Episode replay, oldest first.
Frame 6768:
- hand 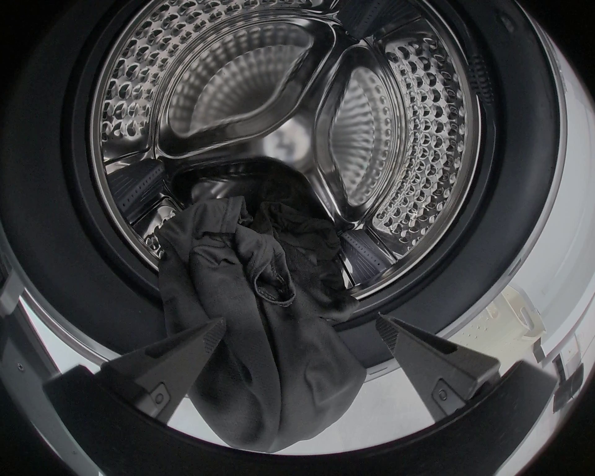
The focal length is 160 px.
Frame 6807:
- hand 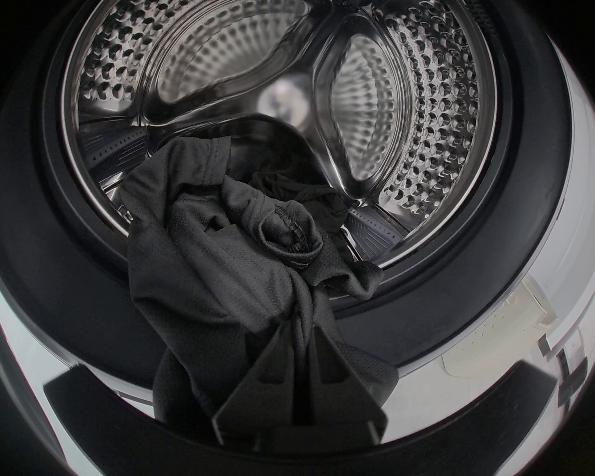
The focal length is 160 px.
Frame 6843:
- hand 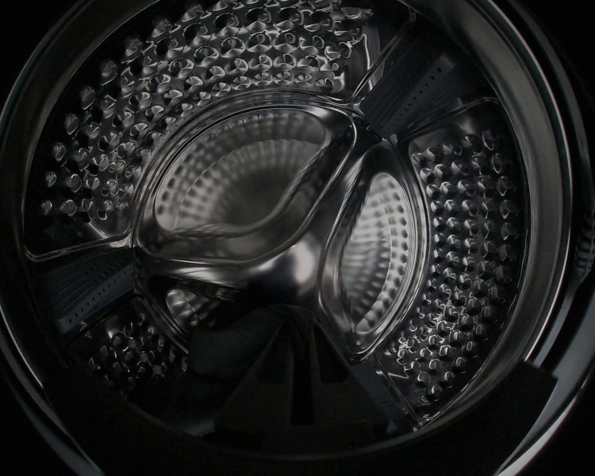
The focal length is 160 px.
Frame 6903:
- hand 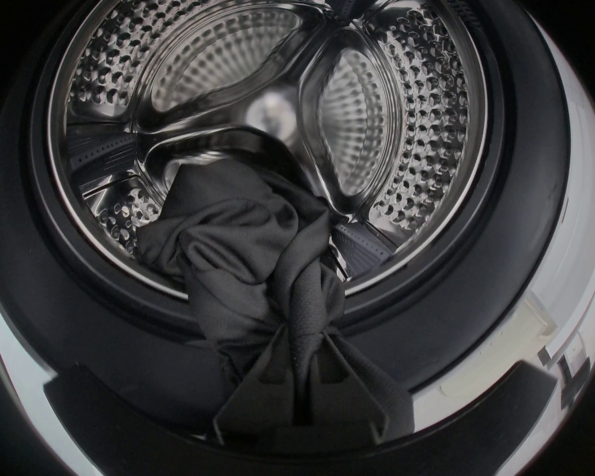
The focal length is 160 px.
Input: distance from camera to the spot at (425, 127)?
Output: 18.9 cm.
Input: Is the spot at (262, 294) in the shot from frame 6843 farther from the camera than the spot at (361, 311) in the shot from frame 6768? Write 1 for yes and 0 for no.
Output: 1
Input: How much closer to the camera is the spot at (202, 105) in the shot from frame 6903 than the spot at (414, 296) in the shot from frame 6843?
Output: 7.4 cm.
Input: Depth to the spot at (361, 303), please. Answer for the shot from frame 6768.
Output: 15.6 cm.
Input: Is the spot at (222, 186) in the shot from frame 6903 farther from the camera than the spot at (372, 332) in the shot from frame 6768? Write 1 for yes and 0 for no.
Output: 0
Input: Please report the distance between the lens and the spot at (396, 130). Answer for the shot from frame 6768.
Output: 27.1 cm.
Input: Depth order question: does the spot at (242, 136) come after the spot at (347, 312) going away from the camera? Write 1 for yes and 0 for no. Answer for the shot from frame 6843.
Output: 0
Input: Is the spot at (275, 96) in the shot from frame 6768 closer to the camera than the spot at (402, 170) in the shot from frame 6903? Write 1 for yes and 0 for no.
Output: 1
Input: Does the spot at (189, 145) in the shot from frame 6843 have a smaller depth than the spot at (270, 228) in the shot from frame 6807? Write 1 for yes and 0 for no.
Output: 0
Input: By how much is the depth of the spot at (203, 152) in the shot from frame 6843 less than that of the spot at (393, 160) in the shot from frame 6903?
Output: 8.2 cm.
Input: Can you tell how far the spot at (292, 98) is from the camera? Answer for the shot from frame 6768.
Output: 19.6 cm.
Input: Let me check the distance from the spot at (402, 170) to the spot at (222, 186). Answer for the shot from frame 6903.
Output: 30.9 cm.
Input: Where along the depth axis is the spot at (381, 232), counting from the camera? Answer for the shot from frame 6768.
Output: 32.6 cm.
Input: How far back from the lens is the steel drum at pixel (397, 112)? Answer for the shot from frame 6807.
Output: 24.3 cm.
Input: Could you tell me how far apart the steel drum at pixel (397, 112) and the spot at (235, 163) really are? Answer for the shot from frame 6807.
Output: 33.9 cm.
